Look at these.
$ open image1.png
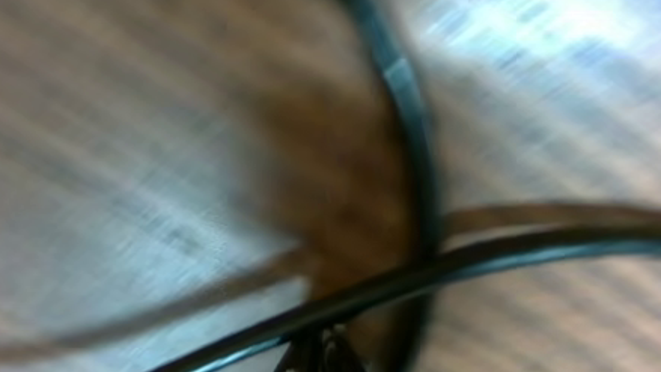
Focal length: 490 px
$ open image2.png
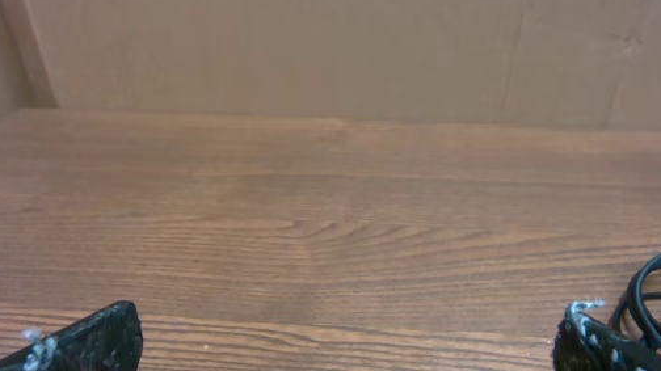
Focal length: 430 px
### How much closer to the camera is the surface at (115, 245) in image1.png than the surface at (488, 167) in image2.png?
0.401 m.

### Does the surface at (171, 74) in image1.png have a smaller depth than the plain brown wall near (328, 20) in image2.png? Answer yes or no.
Yes.

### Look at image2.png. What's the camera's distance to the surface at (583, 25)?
0.520 m.

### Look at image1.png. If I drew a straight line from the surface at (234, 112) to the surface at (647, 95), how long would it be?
0.059 m.

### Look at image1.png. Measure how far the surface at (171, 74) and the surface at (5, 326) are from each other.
0.066 m.

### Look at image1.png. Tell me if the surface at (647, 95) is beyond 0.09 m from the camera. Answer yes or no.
No.

